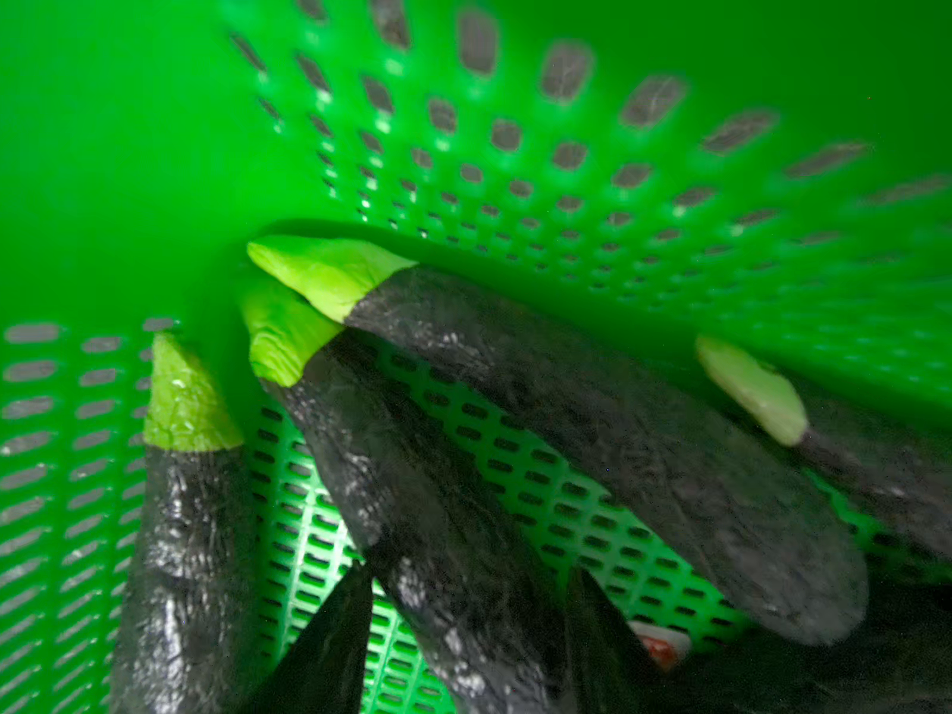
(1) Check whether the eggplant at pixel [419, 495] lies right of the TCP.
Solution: no
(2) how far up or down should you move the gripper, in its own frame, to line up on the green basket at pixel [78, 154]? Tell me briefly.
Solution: Approximately 87 mm up.
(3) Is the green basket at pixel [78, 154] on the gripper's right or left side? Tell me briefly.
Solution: The green basket at pixel [78, 154]? left.
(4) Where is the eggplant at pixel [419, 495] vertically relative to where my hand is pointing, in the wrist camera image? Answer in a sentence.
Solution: Offset is 23 mm up.
